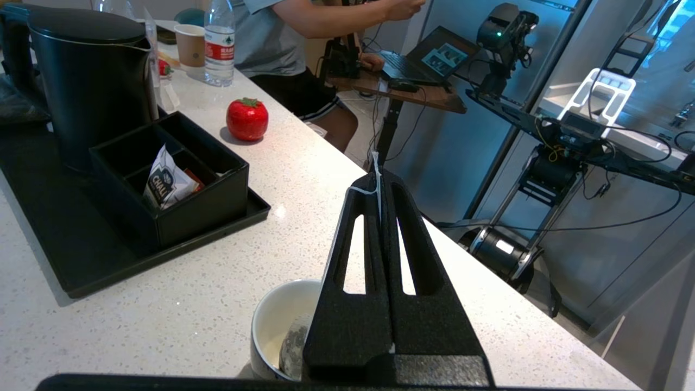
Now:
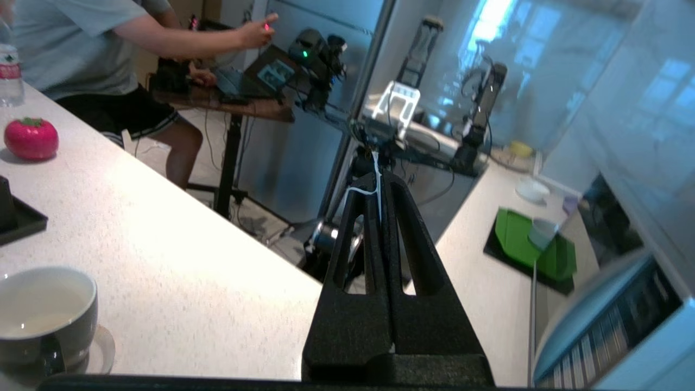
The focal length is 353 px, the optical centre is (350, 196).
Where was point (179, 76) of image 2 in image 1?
[351, 60]
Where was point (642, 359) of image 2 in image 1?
out of view
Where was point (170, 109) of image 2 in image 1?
[333, 94]
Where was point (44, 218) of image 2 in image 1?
[268, 207]
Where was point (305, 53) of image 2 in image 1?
[499, 33]
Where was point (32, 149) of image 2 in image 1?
[249, 130]
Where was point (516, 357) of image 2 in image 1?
out of view
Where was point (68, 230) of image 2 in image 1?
[286, 221]
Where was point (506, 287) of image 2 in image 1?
out of view
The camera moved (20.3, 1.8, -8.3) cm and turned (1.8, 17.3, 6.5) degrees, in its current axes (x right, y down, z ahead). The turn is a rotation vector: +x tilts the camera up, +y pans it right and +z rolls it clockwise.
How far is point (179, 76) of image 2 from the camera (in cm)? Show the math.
In image 1: (351, 60)
Lens distortion: small
With the camera's turn undone = (351, 60) rotated by (-1.8, -17.3, -6.5) degrees = (226, 73)
Parallax in x = 226 − 179 = 47 px
Pixels from centre = 226 − 350 = -124 px
Depth = (focal length × move right − pixels from centre × move ahead) / parallax = (353 × 20.3 − (-124) × (-8.3)) / 47 = (7165.9 − 1029.2) / 47 = 6136.7 / 47 = 130.6 cm
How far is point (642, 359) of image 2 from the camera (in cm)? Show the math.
In image 1: out of view, so can't triangulate
Estimated depth ≈ 28.0 cm
